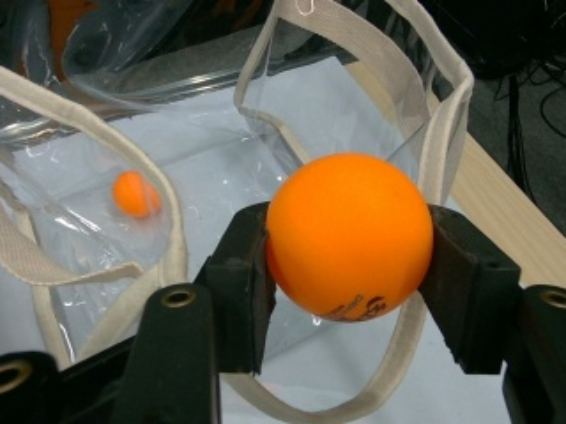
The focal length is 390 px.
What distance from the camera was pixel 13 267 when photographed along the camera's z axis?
0.169 metres

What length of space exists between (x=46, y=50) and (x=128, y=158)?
0.412 feet

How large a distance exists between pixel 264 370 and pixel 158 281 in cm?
18.6

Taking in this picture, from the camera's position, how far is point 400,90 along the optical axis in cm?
23.2

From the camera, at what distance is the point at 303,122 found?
40.6 cm

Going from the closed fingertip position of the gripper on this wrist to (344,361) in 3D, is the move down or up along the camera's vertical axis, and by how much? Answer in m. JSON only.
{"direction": "down", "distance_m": 0.108}

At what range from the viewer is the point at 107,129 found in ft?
0.506

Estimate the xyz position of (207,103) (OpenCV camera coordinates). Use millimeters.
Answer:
(-75, -110, 397)

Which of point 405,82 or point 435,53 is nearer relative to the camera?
point 435,53

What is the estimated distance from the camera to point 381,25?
0.252m

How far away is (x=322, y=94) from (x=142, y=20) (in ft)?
0.745

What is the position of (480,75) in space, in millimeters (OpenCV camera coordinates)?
(762, -530, 1419)

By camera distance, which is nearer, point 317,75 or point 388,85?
point 388,85

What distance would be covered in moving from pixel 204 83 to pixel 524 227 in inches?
14.05

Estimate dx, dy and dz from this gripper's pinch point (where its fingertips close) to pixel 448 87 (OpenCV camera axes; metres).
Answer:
(0.055, -0.062, 0.053)

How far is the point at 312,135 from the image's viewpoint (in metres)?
0.399

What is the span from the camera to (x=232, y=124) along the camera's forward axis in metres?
0.391

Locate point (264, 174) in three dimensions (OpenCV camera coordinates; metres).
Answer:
(-0.017, -0.036, 0.372)

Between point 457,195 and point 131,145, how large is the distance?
34.4cm

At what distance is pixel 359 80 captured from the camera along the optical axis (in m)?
0.448

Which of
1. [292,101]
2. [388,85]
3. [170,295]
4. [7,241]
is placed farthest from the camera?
[292,101]

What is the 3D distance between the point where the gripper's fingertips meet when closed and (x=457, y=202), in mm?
324

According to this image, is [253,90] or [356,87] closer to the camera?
[253,90]

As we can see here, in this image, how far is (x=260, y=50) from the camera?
0.303 metres

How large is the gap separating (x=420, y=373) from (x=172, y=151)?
0.291m

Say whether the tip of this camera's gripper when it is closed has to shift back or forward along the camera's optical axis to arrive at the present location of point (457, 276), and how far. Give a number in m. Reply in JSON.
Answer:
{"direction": "back", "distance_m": 0.037}

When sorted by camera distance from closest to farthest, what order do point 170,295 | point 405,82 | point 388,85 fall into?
point 170,295
point 405,82
point 388,85
